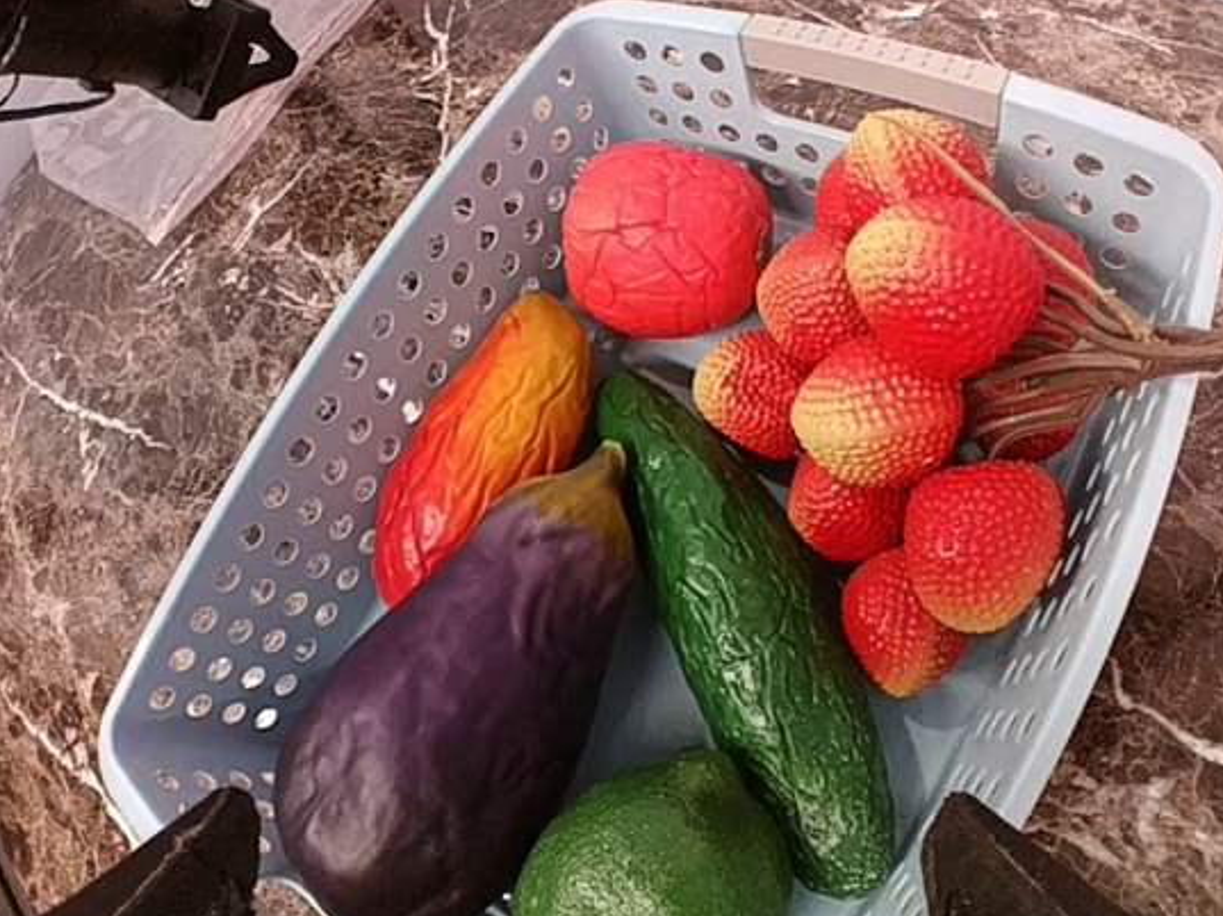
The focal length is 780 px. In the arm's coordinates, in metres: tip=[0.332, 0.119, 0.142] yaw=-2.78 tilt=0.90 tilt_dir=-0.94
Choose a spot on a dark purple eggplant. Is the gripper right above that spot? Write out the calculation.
Dark purple eggplant: at (427, 764)
Spot straight below the gripper: (706, 816)
Error right in the image ≈ -0.063 m
Error up in the image ≈ 0.011 m
Image right, in the arm's axes = (cos(yaw), sin(yaw)) = (cos(-2.78), sin(-2.78)) = (-0.935, -0.354)
Image up, in the arm's axes = (-sin(yaw), cos(yaw)) = (0.354, -0.935)
Move = error right · image right + error up · image up = -0.063 · (-0.935, -0.354) + 0.011 · (0.354, -0.935) = (0.063, 0.012) m
Target = tip + move = (0.332, 0.119) + (0.063, 0.012) = (0.395, 0.131) m
Length of the move = √(0.063² + 0.012²) = 0.064 m
Lined up (within 0.02 m)? 0.064 ≥ 0.02, so no
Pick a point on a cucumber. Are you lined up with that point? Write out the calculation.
Cucumber: at (741, 600)
Spot straight below the gripper: (706, 816)
Error right in the image ≈ 0.008 m
Error up in the image ≈ 0.053 m
Image right, in the arm's axes = (cos(yaw), sin(yaw)) = (cos(-2.78), sin(-2.78)) = (-0.935, -0.354)
Image up, in the arm's axes = (-sin(yaw), cos(yaw)) = (0.354, -0.935)
Move = error right · image right + error up · image up = 0.008 · (-0.935, -0.354) + 0.053 · (0.354, -0.935) = (0.011, -0.052) m
Target = tip + move = (0.332, 0.119) + (0.011, -0.052) = (0.343, 0.067) m
Length of the move = √(0.011² + (-0.052)²) = 0.053 m
Lined up (within 0.02 m)? 0.053 ≥ 0.02, so no
